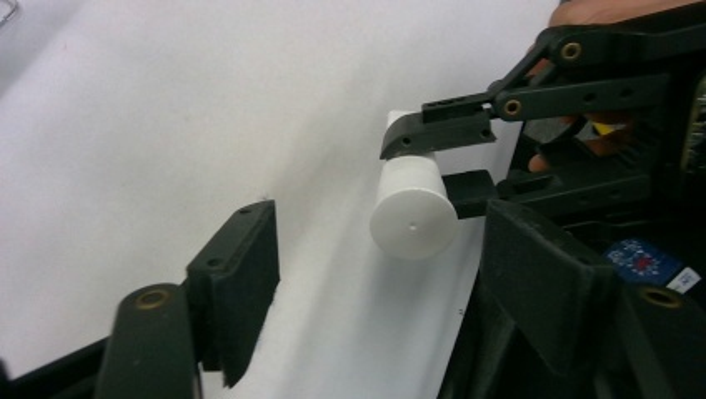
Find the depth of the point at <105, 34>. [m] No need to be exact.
0.21 m
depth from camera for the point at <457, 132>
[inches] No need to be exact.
5 in
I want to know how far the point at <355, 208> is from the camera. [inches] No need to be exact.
8 in
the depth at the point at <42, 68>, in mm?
194 mm
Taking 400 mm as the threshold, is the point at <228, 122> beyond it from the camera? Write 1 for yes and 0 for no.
0
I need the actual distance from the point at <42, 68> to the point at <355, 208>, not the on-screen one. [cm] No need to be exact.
19 cm
